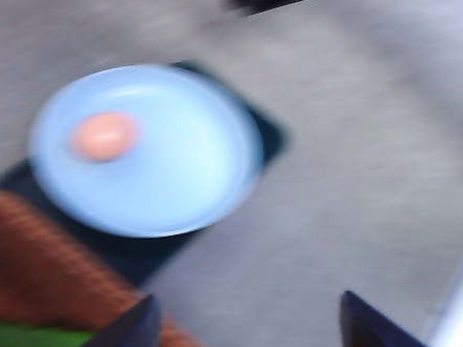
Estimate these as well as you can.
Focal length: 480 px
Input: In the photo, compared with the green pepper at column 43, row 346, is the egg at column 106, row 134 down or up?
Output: up
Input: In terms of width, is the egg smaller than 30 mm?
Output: No
